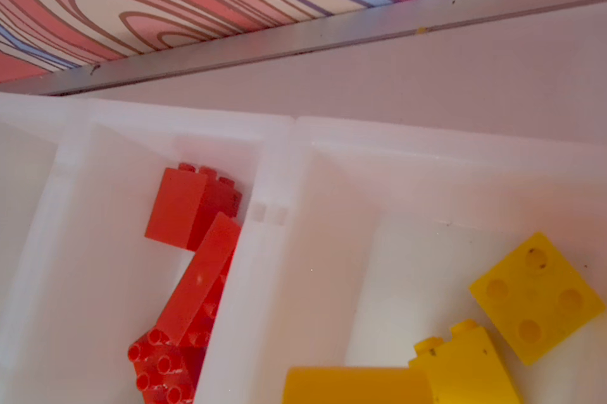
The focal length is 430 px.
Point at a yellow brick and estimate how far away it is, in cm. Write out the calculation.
Location: (533, 293)
Endpoints: (496, 327), (574, 268)
Size in pixels = √((574 − 496)² + (327 − 268)²) = 98 px
Actual size ≈ 3.2 cm
Distance from the camera = focal length × actual size ÷ size in pixels = 430 × 3.2 ÷ 98 = 14.0 cm
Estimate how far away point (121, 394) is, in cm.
23.9
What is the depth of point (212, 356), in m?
0.15
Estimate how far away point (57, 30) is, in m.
0.35
